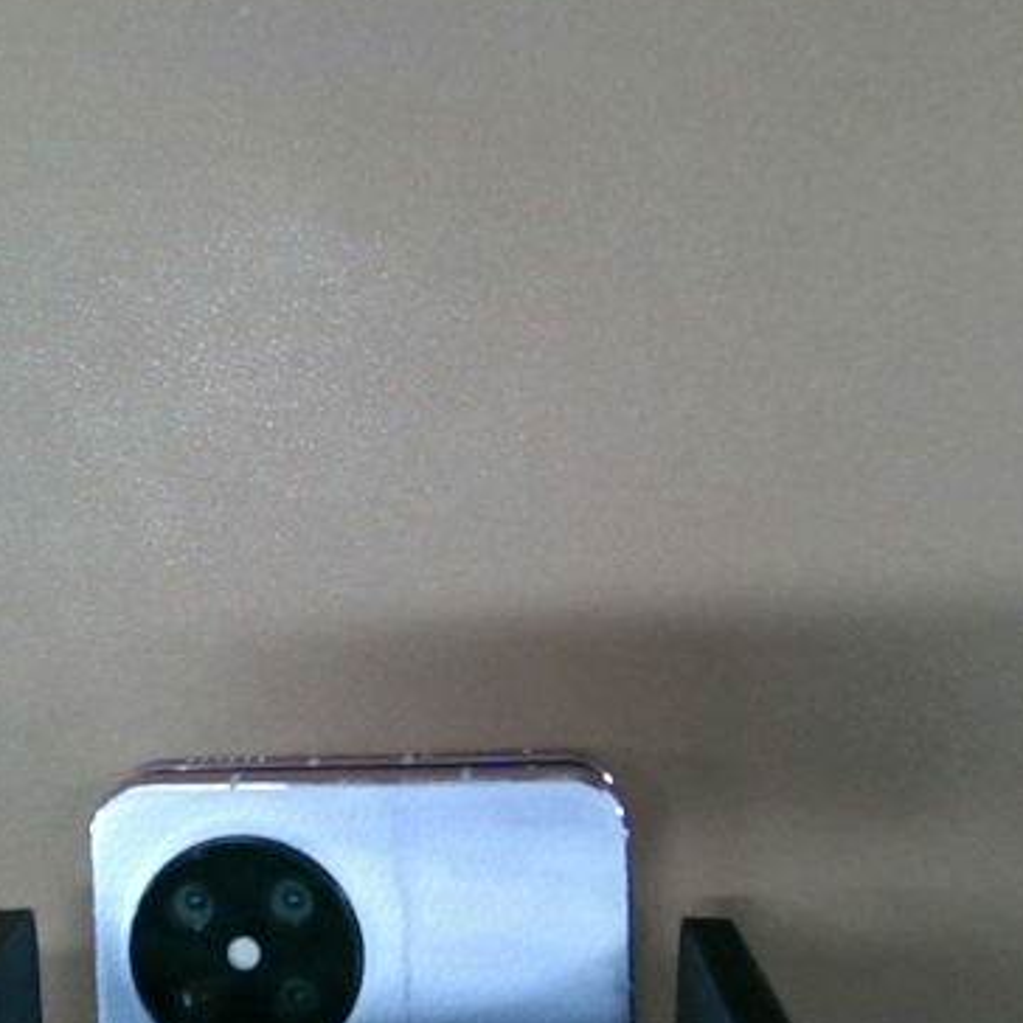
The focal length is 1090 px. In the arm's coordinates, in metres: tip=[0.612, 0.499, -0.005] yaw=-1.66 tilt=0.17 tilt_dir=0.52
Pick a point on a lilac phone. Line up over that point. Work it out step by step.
Lilac phone: at (361, 996)
Where the gripper would land: (368, 945)
Error right in the picture ≈ 0.001 m
Error up in the picture ≈ -0.002 m
Picture right, in the arm's axes = (cos(yaw), sin(yaw)) = (cos(-1.66), sin(-1.66)) = (-0.089, -0.996)
Picture up, in the arm's axes = (-sin(yaw), cos(yaw)) = (0.996, -0.089)
Move = error right * picture right + error up * picture up = 0.001 * (-0.089, -0.996) + (-0.002) * (0.996, -0.089) = (-0.002, -0.001) m
Goal = tip + move = (0.612, 0.499) + (-0.002, -0.001) = (0.610, 0.498) m
Length of the move = sqrt((-0.002)^2 + (-0.001)^2) = 0.002 m
Lined up to begin with (within 0.02 m)? 0.002 < 0.02, so yes
